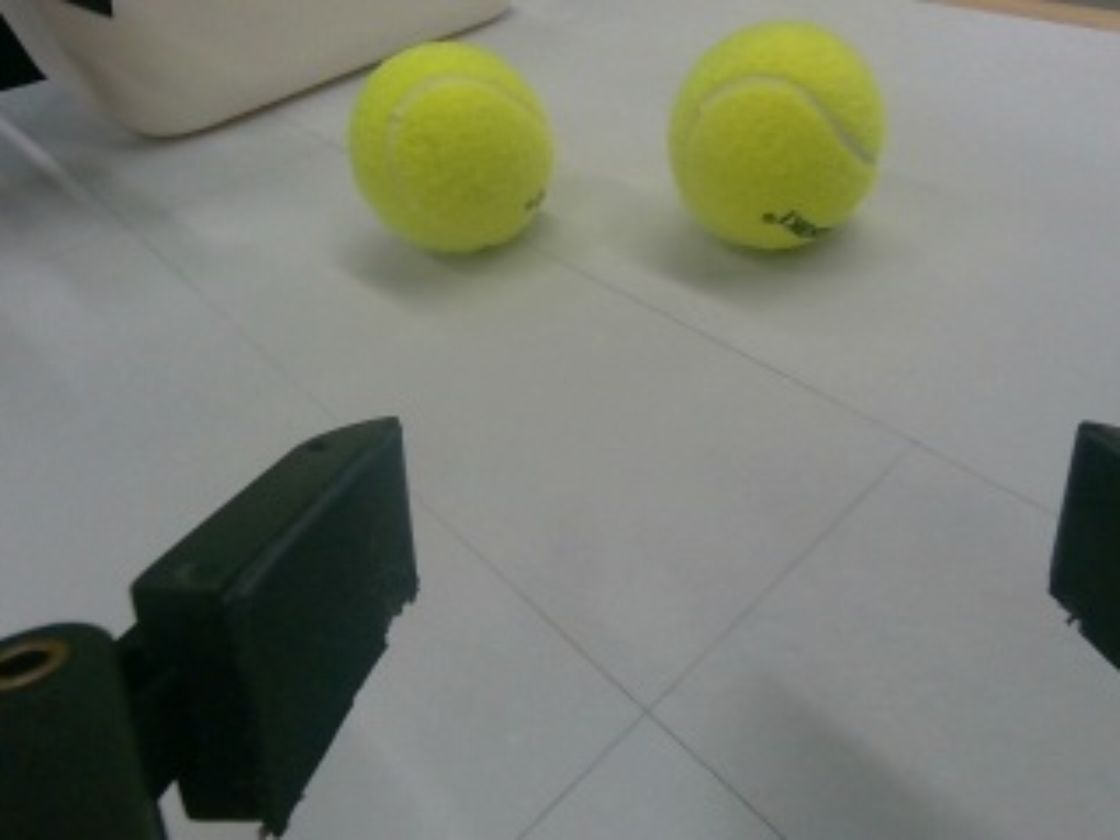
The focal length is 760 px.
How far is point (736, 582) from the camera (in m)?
0.163
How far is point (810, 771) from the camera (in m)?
0.134
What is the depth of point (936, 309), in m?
0.225
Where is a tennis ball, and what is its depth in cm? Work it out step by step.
Position in the image: (778, 113)
Edge pixels: (670, 134), (883, 134)
Apparent span = 883 - 670 = 213 px
Actual span ≈ 6.3 cm
Depth = focal length * actual span / apparent span = 760 * 6.3 / 213 = 22.5 cm
